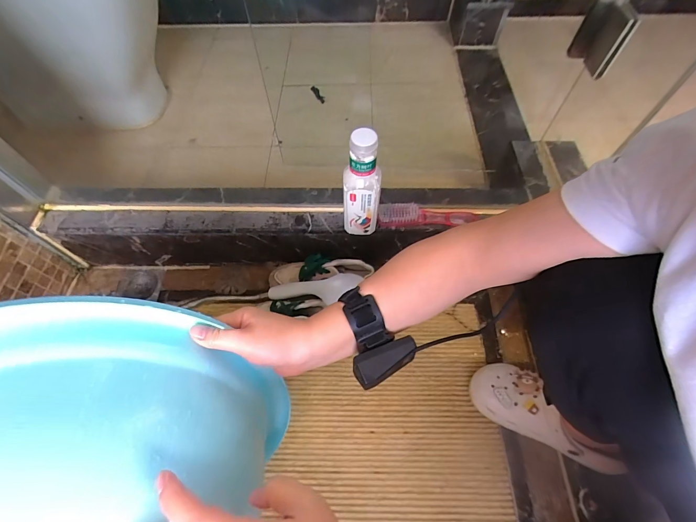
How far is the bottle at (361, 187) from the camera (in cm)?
53.3
